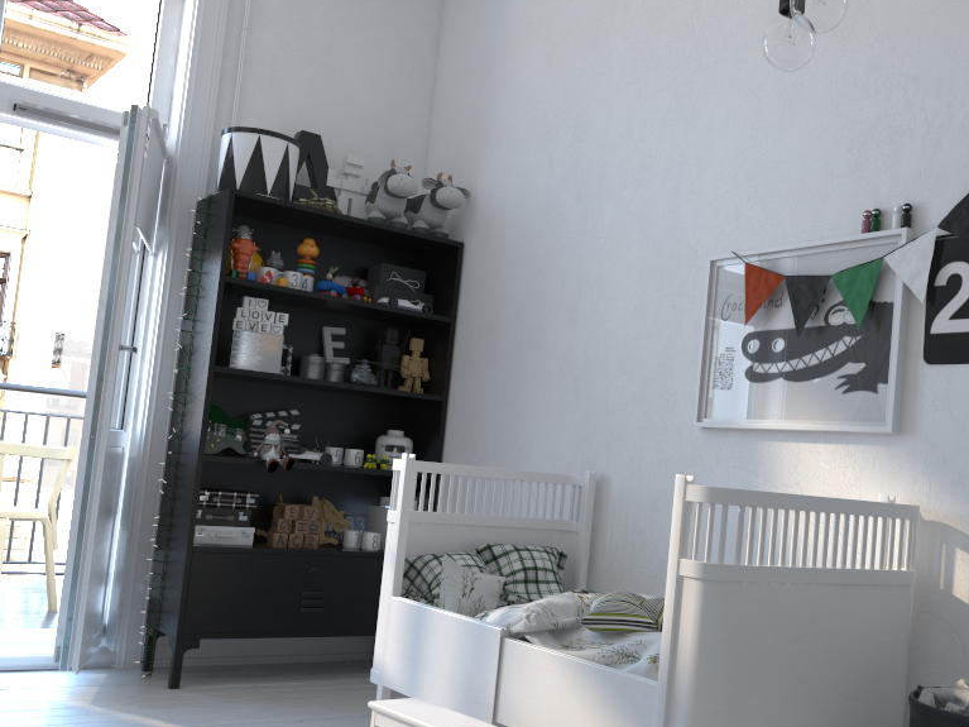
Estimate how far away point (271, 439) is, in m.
4.134
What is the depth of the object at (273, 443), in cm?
389.1
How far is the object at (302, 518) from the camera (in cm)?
419.6
